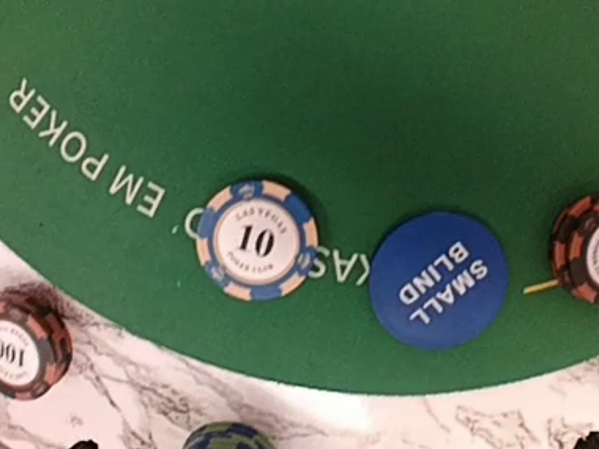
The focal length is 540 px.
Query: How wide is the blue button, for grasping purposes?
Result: Approximately 4.8 centimetres.
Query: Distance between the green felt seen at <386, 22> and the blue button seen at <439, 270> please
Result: Approximately 8.5 centimetres.
